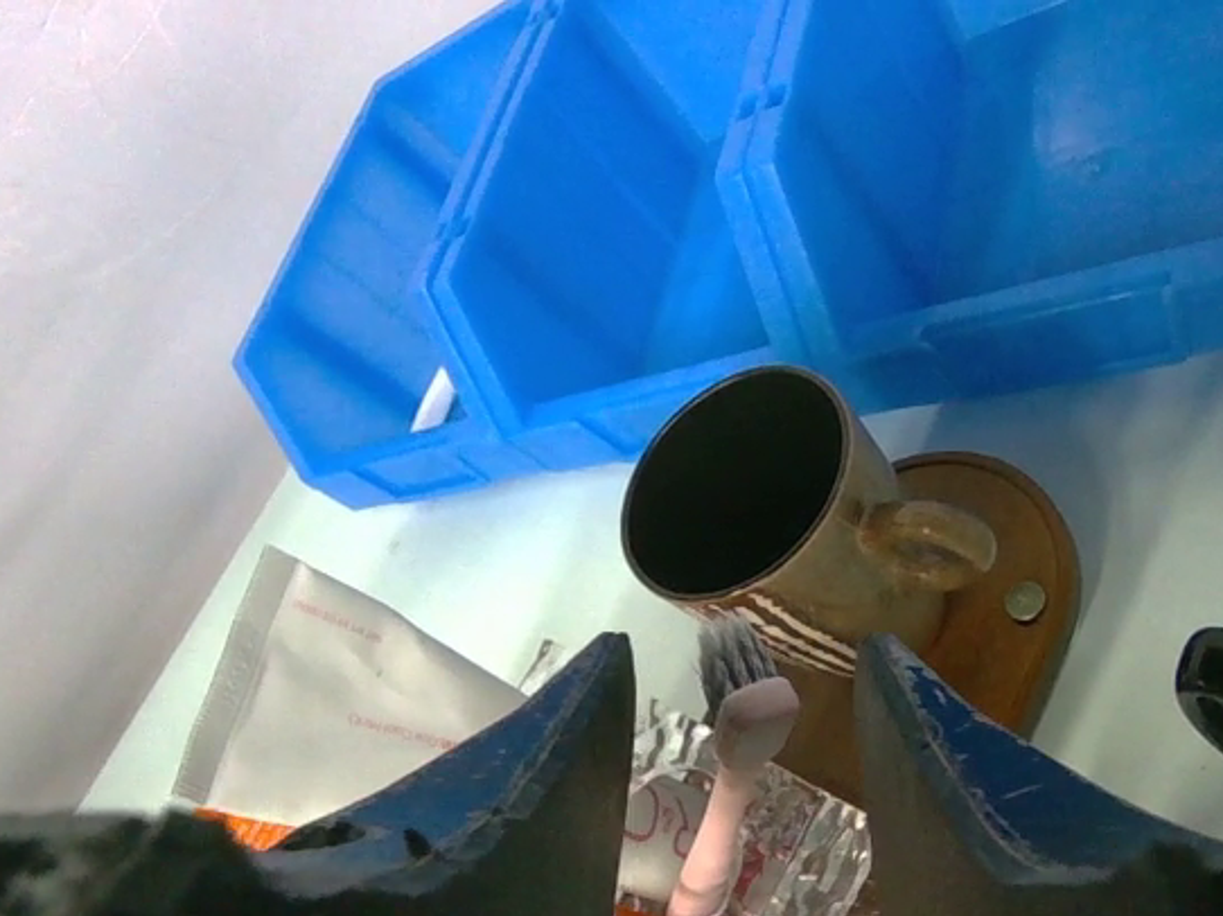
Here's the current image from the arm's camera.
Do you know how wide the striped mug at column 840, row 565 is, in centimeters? It measures about 5.1 cm.
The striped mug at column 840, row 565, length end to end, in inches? Approximately 3.6 in.
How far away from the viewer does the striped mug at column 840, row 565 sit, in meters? It's about 0.225 m away.
